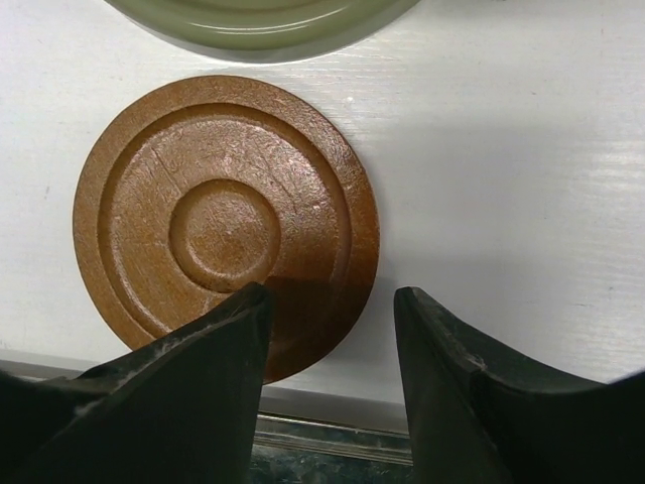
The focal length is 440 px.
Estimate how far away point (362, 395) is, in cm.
16.3
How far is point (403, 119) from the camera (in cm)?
15.0
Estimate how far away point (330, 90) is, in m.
0.151
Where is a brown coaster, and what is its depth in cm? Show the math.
Location: (225, 202)
Edges: (79, 185), (377, 260)
Apparent size = √((377 - 79)² + (260 - 185)²) = 307 px
Physical size ≈ 10.8 cm
Depth = focal length × physical size / apparent size = 440 × 10.8 / 307 = 15.5 cm
